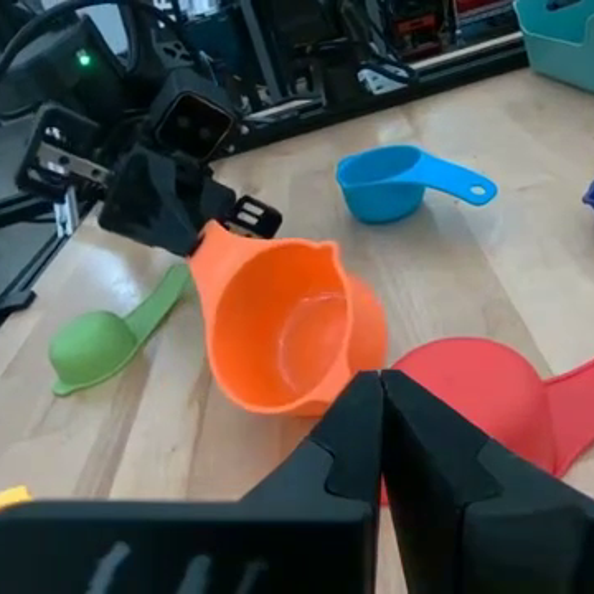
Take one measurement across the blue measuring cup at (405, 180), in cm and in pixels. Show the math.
True size ≈ 9.2 cm
Opposite edges: (344, 192), (467, 169)
Size in the image = √((467 - 344)² + (192 - 169)²) = 125 px
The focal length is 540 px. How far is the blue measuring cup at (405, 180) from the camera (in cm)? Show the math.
Depth = focal length · true size / size in the image = 540 · 9.2 / 125 = 39.7 cm
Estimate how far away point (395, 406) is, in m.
0.086
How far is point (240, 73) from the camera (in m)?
2.451
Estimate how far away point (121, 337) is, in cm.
36.8
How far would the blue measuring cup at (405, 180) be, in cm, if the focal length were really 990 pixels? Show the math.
Depth = focal length · true size / size in the image = 990 · 9.2 / 125 = 72.9 cm
